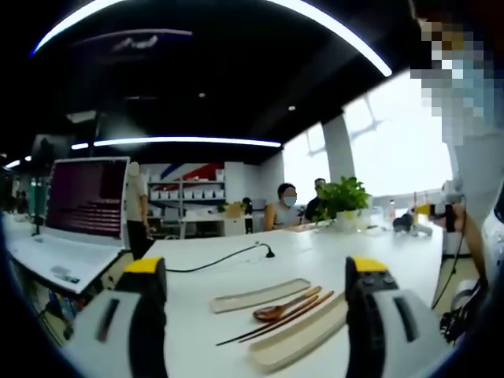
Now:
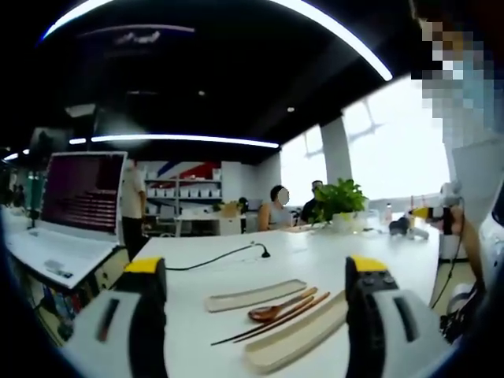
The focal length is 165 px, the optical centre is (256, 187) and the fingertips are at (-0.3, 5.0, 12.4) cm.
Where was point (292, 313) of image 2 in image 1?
[296, 312]
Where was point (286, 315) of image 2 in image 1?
[290, 314]
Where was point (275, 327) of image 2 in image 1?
[279, 326]
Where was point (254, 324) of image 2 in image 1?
[259, 324]
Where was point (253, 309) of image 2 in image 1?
[258, 309]
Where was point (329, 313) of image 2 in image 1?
[333, 311]
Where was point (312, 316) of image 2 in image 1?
[316, 315]
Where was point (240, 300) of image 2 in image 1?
[245, 300]
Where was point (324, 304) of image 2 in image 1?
[329, 303]
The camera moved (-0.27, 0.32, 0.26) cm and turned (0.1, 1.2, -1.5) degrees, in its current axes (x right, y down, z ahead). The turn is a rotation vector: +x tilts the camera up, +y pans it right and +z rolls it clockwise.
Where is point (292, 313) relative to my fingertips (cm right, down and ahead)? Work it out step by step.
In image 1: (296, 312)
Lens distortion: too large to triangulate
Estimated depth ≈ 24.1 cm
Right of the camera ≈ 6.7 cm
Down from the camera ≈ 24.1 cm
Offset = (right, down, depth) − fingertips = (6.7, 24.1, 24.1) − (-0.3, 5.0, 12.4) = (7.0, 19.1, 11.7) cm
If I closed now, would that point be between the fingertips? no
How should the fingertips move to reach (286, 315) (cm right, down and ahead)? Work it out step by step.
In image 1: (290, 314)
Lens distortion: too large to triangulate
Estimated depth ≈ 23.4 cm
Right of the camera ≈ 5.5 cm
Down from the camera ≈ 23.8 cm
Offset = (right, down, depth) − fingertips = (5.5, 23.8, 23.4) − (-0.3, 5.0, 12.4) = (5.8, 18.8, 11.0) cm
If I closed now, would that point be between the fingertips? no
